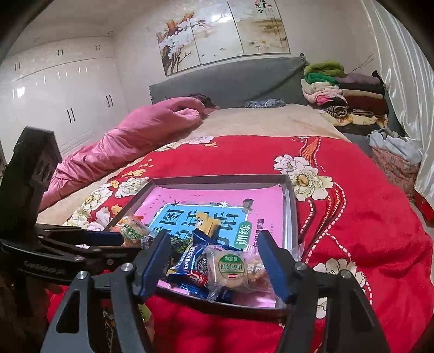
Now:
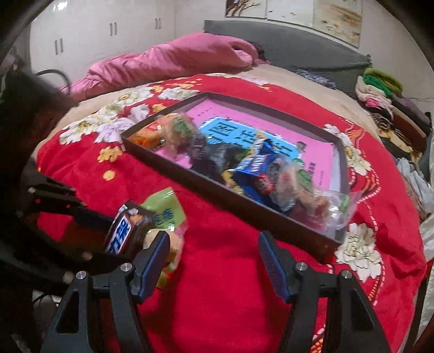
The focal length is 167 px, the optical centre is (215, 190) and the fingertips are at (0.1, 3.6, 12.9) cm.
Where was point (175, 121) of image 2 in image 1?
[124, 229]
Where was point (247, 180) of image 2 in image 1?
[181, 279]
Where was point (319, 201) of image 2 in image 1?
[256, 274]
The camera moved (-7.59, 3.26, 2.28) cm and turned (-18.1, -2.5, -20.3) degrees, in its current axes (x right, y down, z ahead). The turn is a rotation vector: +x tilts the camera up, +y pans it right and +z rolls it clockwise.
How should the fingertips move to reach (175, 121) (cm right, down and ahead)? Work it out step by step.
In image 1: (124, 229)
Lens distortion: too large to triangulate
Depth ≈ 21.2 cm
Right of the camera ≈ -5.6 cm
Down from the camera ≈ -9.5 cm
Offset = (right, down, depth) − fingertips = (-5.6, -9.5, 21.2) − (0.1, 3.6, 12.9) = (-5.7, -13.1, 8.3) cm
Would closing now pinch that exact spot? no
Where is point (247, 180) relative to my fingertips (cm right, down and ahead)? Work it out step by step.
In image 1: (181, 279)
Lens distortion: too large to triangulate
Depth ≈ 14.6 cm
Right of the camera = (x − centre x) × depth / focal length = (247 − 215) × 14.6 / 167 = 2.8 cm
Down from the camera = (y − centre y) × depth / focal length = (180 − 190) × 14.6 / 167 = -0.9 cm
Offset = (right, down, depth) − fingertips = (2.8, -0.9, 14.6) − (0.1, 3.6, 12.9) = (2.7, -4.5, 1.7) cm
Would closing now pinch that exact spot? no
